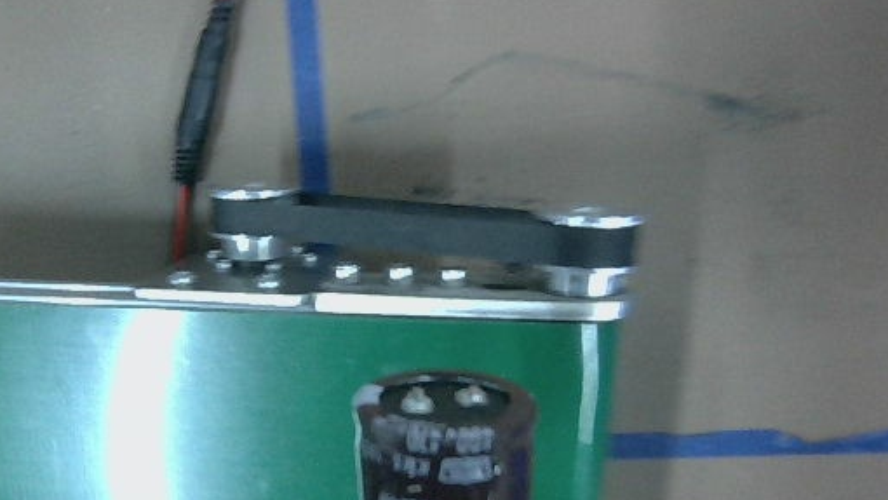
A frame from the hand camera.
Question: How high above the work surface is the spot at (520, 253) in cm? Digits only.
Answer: 6.3

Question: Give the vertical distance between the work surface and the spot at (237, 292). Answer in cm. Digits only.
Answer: 6.2

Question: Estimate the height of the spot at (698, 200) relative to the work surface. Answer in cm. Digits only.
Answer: 0.0

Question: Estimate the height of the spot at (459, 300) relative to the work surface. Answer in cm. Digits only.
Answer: 6.8

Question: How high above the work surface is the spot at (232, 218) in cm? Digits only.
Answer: 4.4

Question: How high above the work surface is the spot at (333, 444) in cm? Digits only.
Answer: 6.5

